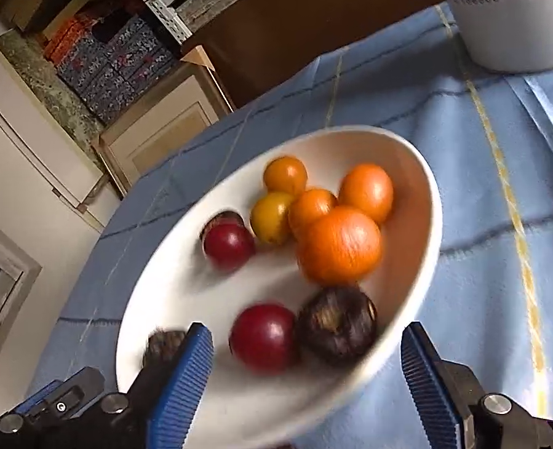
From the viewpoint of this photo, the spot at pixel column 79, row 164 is 57 in away.
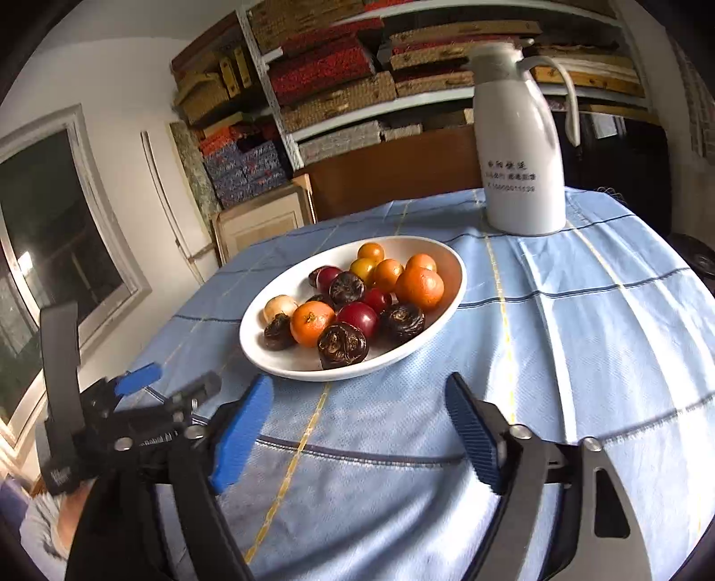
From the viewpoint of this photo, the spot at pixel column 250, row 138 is 52 in away.
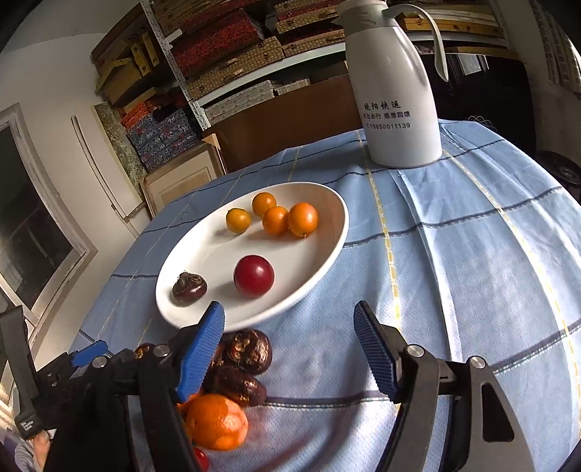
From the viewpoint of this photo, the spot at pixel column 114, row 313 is 13 in away.
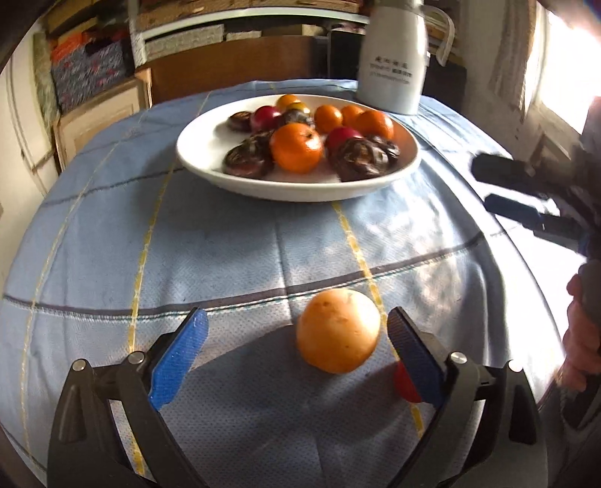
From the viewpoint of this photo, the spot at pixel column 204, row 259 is 6 in away.
